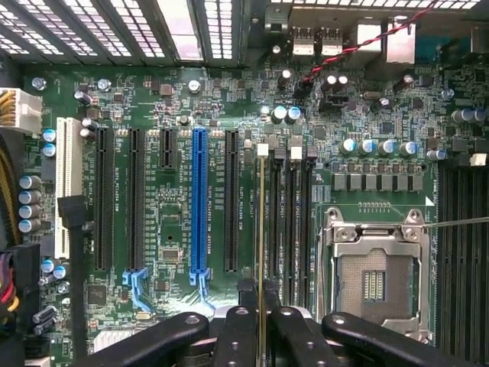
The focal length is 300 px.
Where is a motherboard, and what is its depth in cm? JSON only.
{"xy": [208, 172], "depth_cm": 19.9}
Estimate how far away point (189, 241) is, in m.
0.198
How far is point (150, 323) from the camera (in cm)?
19.7
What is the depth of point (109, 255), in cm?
19.4
